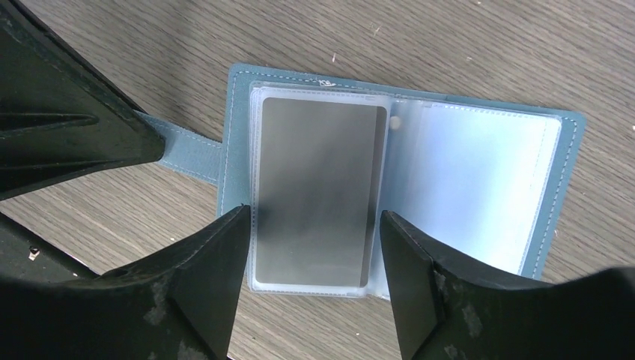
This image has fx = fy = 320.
1. From this vantage point, how far off is the spot at pixel (522, 337)? Answer in inches. Just the number.
2.0
2. what depth is the spot at pixel (433, 49) at
Answer in inches. Just the number.
5.8
3. quick check: the spot at pixel (381, 145) or the spot at pixel (167, 118) closer to cam?
spot at pixel (381, 145)
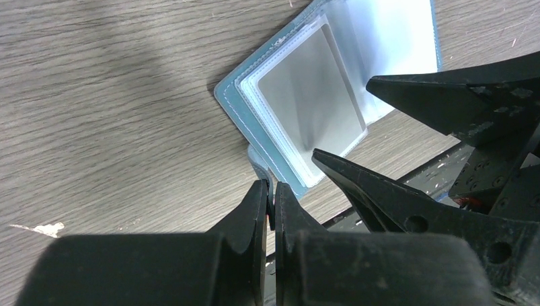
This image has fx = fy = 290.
4. From this vantage point, how far off is the spot at pixel (370, 109)? Answer in inches. Just the number.
8.4
5. what depth is the spot at pixel (5, 209) at
Answer in inches. Just the number.
5.0
6. quick check: the spot at pixel (342, 73) or the spot at pixel (95, 58) closer to cam?
spot at pixel (95, 58)
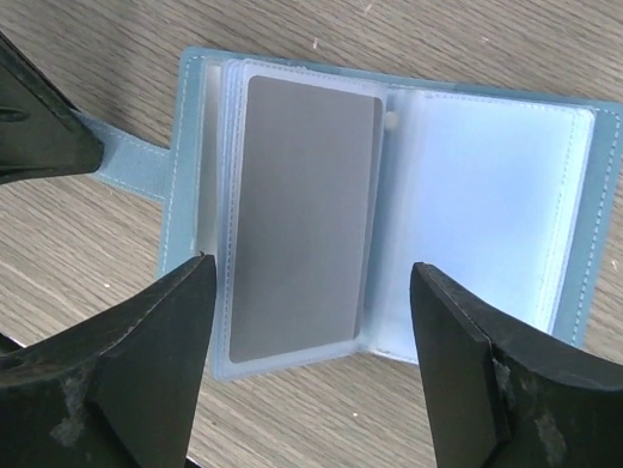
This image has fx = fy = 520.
7. From this vantage point, how far off is the spot at pixel (477, 53)? Answer in inches. Just the number.
7.1
8. what depth is the spot at pixel (17, 405) at
Answer in inches. Just the number.
2.2
9. quick check: the spot at pixel (464, 386) or the spot at pixel (573, 283) closer to cam?
spot at pixel (464, 386)
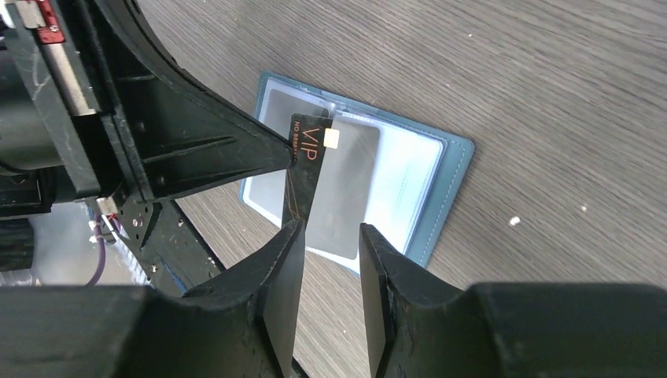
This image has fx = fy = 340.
10. From this vantage point, how far off is the spot at pixel (149, 194)? Answer in inches. Just the number.
6.8
11. what depth is the spot at pixel (374, 121) at
Answer in inches. Just the number.
7.6
12. quick check: the spot at pixel (620, 65) or the spot at pixel (363, 172) closer to cam?
spot at pixel (620, 65)
